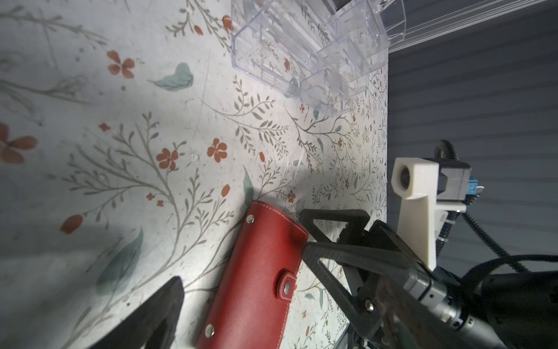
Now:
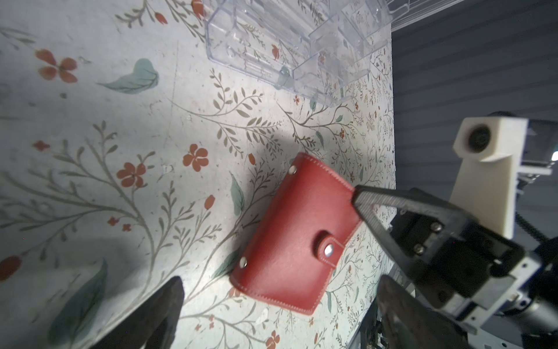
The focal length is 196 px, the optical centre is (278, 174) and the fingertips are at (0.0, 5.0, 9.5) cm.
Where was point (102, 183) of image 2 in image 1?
[145, 163]
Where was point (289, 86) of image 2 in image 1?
[297, 96]
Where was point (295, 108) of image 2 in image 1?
[300, 115]
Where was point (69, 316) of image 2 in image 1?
[112, 272]
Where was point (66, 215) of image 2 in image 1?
[117, 186]
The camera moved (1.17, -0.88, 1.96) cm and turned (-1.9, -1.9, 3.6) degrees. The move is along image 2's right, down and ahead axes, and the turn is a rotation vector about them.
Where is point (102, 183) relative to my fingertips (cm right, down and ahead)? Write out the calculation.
In image 1: (145, 163)
Lens distortion: small
With the camera's turn undone = (145, 163) rotated by (1.9, 1.9, -3.6) degrees = (153, 165)
Shift in x = 153 - 102 = 51 px
Pixels from centre = 153 - 278 = -125 px
Depth = (focal length * move right - pixels from centre * move ahead) / shift = (196 * 1.17 - (-125) * 1.96) / 51 = (229.32 - (-245)) / 51 = 474.32 / 51 = 9.3 cm
Right of the camera = (x - centre x) * depth / focal length = (102 - 278) * 9.3 / 196 = -8.4 cm
Down from the camera = (y - centre y) * depth / focal length = (183 - 174) * 9.3 / 196 = 0.4 cm
Offset = (right, down, depth) - fingertips = (-8.4, 0.4, 9.3) - (0.0, 5.0, 9.5) = (-8.4, -4.6, -0.2) cm
Between the fingers? no
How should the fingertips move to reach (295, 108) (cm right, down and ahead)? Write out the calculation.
In image 1: (300, 115)
Lens distortion: small
With the camera's turn undone = (300, 115) rotated by (1.9, 1.9, -3.6) degrees = (303, 106)
Shift in x = 303 - 295 = 8 px, too small to triangulate
Depth ~ 21.4 cm
Right of the camera ~ 1.8 cm
Down from the camera ~ -6.8 cm
Offset = (right, down, depth) - fingertips = (1.8, -6.8, 21.4) - (0.0, 5.0, 9.5) = (1.8, -11.8, 11.9) cm
Between the fingers? no
